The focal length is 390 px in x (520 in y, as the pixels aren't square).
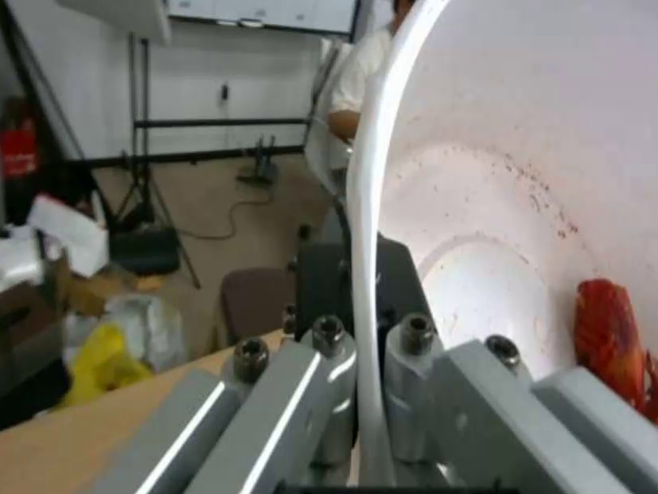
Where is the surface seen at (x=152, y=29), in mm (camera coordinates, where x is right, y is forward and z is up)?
(-626, 1333, 581)

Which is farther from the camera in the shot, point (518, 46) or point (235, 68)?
point (235, 68)

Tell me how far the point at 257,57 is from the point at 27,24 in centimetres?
152.3

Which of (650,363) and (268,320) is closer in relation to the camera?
(650,363)

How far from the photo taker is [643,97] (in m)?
0.186

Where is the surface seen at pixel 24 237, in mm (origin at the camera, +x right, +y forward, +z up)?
(-848, 1033, 20)

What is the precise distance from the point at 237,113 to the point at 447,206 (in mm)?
3210

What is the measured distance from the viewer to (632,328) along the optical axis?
187 millimetres

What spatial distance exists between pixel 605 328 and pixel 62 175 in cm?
268.6

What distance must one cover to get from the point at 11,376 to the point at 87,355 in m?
0.410

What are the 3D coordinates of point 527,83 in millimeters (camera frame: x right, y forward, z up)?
(99, 196, 61)

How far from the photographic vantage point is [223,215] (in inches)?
107.31

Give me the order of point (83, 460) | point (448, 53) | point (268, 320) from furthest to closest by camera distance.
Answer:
point (268, 320), point (83, 460), point (448, 53)

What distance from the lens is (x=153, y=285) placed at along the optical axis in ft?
6.583

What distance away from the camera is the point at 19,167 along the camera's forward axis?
81.39 inches

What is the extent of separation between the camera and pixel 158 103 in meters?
2.799

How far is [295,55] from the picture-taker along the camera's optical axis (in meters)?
3.275

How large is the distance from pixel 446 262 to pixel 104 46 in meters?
2.894

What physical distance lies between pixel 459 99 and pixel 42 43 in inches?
113.53

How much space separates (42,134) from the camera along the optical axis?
2.213m

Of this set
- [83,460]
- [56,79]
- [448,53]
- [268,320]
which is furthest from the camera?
[56,79]

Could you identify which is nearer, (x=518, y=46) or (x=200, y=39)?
(x=518, y=46)

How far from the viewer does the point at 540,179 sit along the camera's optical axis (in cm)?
21.8
